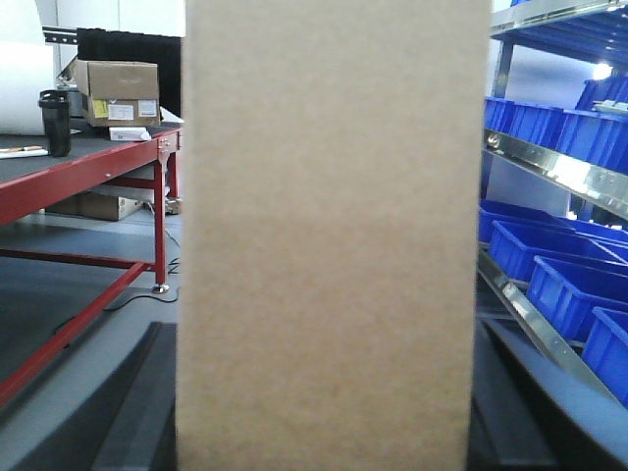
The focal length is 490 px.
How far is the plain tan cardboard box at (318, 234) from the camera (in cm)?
8.1
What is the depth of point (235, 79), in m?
0.077
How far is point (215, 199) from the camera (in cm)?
7.7
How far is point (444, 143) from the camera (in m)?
0.077
